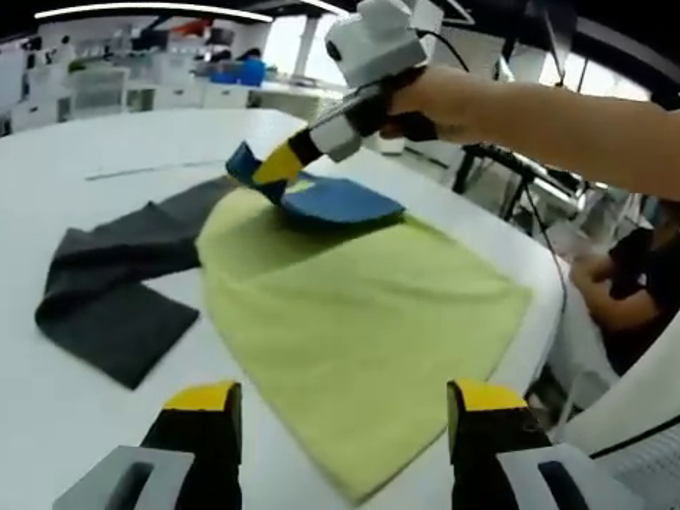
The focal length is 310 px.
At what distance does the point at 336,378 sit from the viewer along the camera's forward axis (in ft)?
0.67

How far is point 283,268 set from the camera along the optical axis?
0.959 ft

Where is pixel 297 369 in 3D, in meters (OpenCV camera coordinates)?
(-0.030, 0.080, 0.202)

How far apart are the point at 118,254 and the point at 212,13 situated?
6.89 metres

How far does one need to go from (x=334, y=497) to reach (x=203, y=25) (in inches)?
275.37

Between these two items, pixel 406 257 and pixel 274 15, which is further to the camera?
pixel 274 15

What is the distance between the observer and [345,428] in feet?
0.56

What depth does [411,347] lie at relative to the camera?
242 mm

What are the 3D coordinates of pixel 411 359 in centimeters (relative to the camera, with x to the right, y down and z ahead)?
(5.7, 8.4, 23.1)

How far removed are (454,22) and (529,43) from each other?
1238 millimetres

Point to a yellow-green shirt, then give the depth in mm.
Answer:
(360, 320), 258 mm

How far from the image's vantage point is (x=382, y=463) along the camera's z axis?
15.3 centimetres

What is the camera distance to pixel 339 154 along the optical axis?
9.17 inches

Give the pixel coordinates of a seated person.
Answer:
(634, 270)

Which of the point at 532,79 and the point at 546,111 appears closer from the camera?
the point at 546,111

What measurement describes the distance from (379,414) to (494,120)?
0.25 m

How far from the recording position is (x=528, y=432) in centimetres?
6.6

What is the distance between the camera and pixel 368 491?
0.14 metres

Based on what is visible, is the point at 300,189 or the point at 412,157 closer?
the point at 300,189
